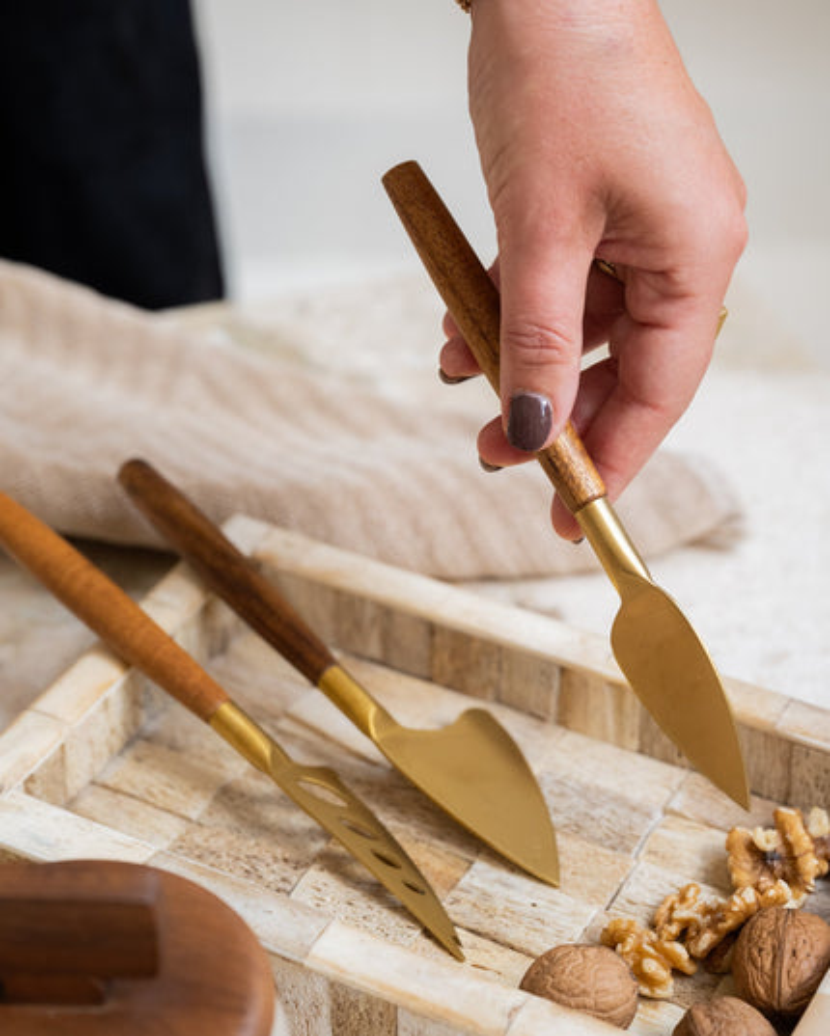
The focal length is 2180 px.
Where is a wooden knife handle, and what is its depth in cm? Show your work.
Position in the image: (479, 313)
Endpoints: (398, 166), (587, 502)
Size in the image = √((587 - 398)² + (502 - 166)²) = 386 px
Real size ≈ 11.8 cm
Depth = focal length · real size / size in the image = 2180 · 11.8 / 386 = 66.6 cm
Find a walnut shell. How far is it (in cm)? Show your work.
Position in the image: (585, 982)
Endpoints: (531, 965), (636, 1000)
Size in the image = √((636 - 531)² + (1000 - 965)²) = 111 px
Real size ≈ 3.0 cm
Depth = focal length · real size / size in the image = 2180 · 3.0 / 111 = 58.9 cm
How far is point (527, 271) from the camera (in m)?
0.637
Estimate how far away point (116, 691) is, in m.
0.721
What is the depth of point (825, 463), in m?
0.934
